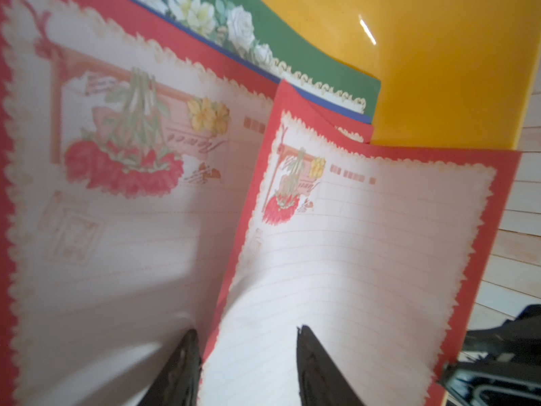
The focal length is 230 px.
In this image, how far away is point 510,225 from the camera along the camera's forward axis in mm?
606

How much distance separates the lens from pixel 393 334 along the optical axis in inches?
5.38

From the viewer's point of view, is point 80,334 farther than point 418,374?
No

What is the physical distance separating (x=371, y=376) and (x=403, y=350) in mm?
26

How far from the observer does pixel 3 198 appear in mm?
48

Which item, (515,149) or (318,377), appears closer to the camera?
(318,377)

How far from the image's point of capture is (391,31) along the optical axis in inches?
4.89

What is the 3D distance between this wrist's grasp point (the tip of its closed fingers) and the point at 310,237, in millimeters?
58

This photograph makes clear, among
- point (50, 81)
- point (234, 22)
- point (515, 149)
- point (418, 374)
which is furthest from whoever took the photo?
point (418, 374)

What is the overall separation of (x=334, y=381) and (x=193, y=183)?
0.072m

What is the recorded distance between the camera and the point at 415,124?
0.422ft

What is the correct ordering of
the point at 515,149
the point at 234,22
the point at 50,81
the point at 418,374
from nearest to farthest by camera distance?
1. the point at 50,81
2. the point at 234,22
3. the point at 515,149
4. the point at 418,374

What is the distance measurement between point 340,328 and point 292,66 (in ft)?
0.463

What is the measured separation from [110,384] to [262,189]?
86 millimetres

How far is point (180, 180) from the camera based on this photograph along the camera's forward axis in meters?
0.077

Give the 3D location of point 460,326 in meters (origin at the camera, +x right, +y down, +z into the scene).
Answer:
(0.093, 0.057, 0.121)

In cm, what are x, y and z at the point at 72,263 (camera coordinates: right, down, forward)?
(-5.8, 1.6, 6.1)

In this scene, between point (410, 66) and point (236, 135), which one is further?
point (410, 66)

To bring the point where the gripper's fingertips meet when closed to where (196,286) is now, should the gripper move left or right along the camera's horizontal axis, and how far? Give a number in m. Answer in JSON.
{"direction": "left", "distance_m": 0.021}

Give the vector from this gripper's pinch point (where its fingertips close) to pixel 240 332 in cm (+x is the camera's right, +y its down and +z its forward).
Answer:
(-0.6, 0.6, 1.3)

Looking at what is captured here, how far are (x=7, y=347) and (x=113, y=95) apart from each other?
0.070 meters

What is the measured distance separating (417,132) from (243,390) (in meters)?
0.155

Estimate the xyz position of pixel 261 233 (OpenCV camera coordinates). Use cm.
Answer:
(-0.5, 1.3, 10.3)

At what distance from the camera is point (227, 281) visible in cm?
9.6

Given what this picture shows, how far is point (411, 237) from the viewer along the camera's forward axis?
5.14 inches

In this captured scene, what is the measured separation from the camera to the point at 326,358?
0.075m

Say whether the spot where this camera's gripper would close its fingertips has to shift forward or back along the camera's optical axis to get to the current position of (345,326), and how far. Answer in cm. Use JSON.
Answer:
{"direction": "forward", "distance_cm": 5.2}
